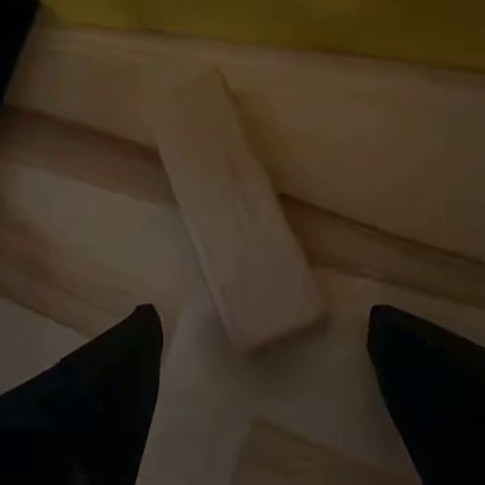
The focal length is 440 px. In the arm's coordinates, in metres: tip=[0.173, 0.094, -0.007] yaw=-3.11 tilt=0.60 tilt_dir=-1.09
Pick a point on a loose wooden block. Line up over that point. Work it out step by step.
Loose wooden block: pixel (240, 229)
Where the gripper would land: (271, 322)
Gap right in the image ≈ -0.007 m
Gap up in the image ≈ 0.023 m
Image right, in the arm's axes = (cos(yaw), sin(yaw)) = (cos(-3.11), sin(-3.11)) = (-1.000, -0.032)
Image up, in the arm's axes = (-sin(yaw), cos(yaw)) = (0.032, -1.000)
Move = gap right · image right + gap up · image up = -0.007 · (-1.000, -0.032) + 0.023 · (0.032, -1.000) = (0.008, -0.023) m
Goal = tip + move = (0.173, 0.094) + (0.008, -0.023) = (0.181, 0.071) m
Distance to move = √(0.008² + (-0.023)²) = 0.024 m
Lined up before the move (within 0.02 m)? 0.024 ≥ 0.02, so no
